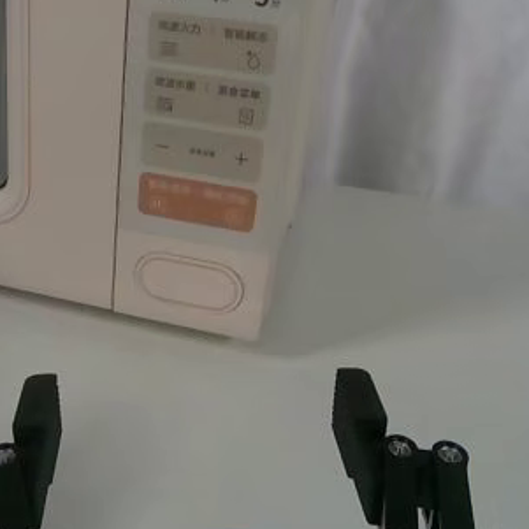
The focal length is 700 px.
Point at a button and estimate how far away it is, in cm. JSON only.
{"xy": [174, 280], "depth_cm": 35.9}
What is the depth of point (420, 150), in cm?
64.3
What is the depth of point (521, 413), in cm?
34.7
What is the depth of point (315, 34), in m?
0.33
